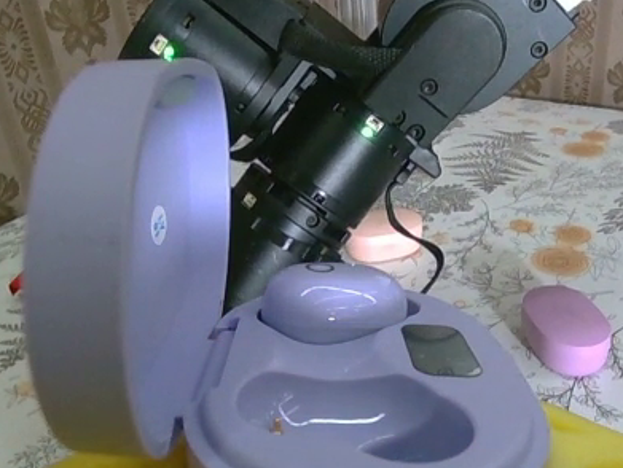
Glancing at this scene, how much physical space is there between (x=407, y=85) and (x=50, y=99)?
1.571ft

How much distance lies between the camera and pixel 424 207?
527 mm

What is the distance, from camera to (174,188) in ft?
0.269

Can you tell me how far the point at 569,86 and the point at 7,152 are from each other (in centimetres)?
64.6

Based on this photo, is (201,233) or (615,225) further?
(615,225)

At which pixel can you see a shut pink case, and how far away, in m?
[564,327], 0.332 m

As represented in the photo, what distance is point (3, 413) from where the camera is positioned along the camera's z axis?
362mm

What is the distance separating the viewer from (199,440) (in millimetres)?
62

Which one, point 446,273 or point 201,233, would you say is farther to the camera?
point 446,273

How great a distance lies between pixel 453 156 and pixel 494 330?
10.98 inches

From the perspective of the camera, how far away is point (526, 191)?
531 mm

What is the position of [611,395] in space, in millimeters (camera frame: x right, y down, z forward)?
(157, 85, 317)

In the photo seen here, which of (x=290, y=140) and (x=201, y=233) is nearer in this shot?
(x=201, y=233)

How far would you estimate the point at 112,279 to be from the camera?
0.159 ft

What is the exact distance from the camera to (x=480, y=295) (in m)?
0.409

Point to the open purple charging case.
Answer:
(370, 438)

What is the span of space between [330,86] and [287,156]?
0.113 ft

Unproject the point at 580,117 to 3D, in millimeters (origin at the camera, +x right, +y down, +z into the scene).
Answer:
(308, -134, 682)

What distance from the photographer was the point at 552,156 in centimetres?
59.1
